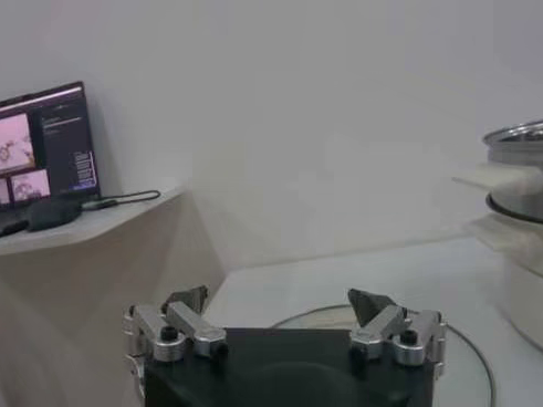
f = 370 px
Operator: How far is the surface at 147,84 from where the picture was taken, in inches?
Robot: approximately 29.9 inches
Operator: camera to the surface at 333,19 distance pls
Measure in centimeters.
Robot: approximately 67.5 centimeters
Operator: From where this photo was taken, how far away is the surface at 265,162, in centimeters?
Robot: approximately 75.1 centimeters
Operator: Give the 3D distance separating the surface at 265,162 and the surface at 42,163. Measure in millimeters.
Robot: approximately 491 millimeters
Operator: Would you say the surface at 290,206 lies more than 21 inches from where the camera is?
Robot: yes
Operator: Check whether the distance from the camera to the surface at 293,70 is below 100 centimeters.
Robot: yes
